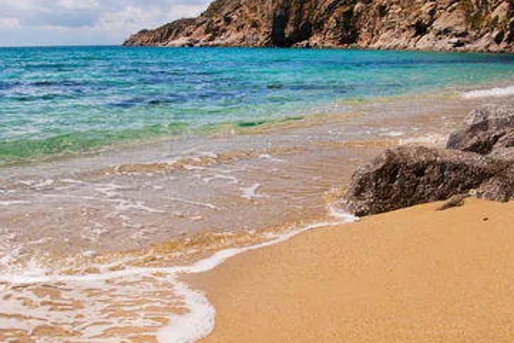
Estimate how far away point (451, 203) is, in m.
6.34
